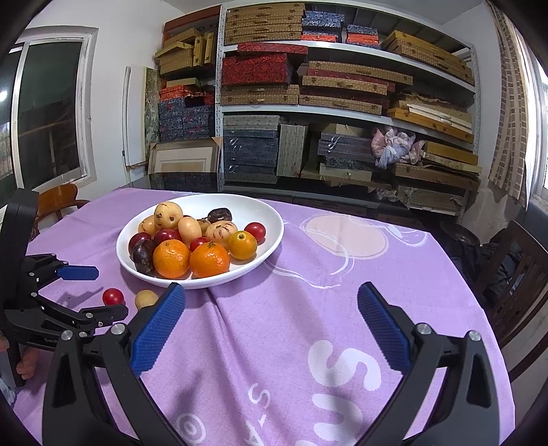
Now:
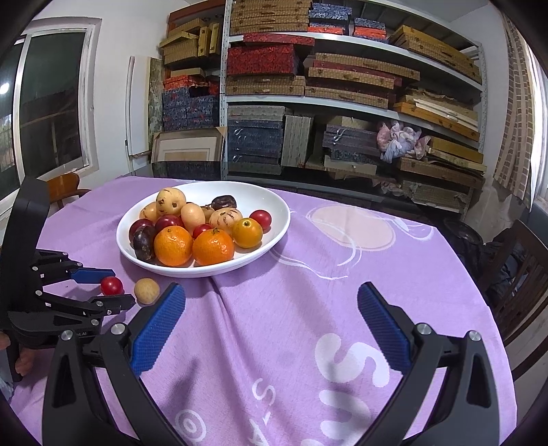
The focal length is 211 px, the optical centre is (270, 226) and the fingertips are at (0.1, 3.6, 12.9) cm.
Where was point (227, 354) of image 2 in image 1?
[224, 359]
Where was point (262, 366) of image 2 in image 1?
[257, 371]
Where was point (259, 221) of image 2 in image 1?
[253, 233]
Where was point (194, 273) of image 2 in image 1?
[191, 285]
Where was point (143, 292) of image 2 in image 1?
[143, 303]
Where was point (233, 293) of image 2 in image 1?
[229, 303]
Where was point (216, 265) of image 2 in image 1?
[213, 277]
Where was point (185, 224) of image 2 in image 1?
[182, 238]
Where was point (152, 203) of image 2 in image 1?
[150, 217]
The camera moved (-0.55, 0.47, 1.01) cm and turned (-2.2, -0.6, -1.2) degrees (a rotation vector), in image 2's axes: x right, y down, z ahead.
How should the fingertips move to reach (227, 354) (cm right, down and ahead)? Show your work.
Same point in image 1: (224, 359)
Lens distortion: too large to triangulate
Depth ≈ 14.1 cm
Right of the camera ≈ -3.4 cm
Down from the camera ≈ 10.0 cm
From the fingertips = (right, down, depth) − fingertips = (-3.4, 10.0, 14.1) − (0.1, 3.6, 12.9) = (-3.5, 6.4, 1.2) cm
If I closed now, would that point be between the fingertips? no
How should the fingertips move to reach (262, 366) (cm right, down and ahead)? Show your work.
Same point in image 1: (257, 371)
Lens distortion: too large to triangulate
Depth ≈ 13.9 cm
Right of the camera ≈ -0.7 cm
Down from the camera ≈ 11.0 cm
From the fingertips = (right, down, depth) − fingertips = (-0.7, 11.0, 13.9) − (0.1, 3.6, 12.9) = (-0.8, 7.4, 1.0) cm
If I closed now, would that point be between the fingertips? no
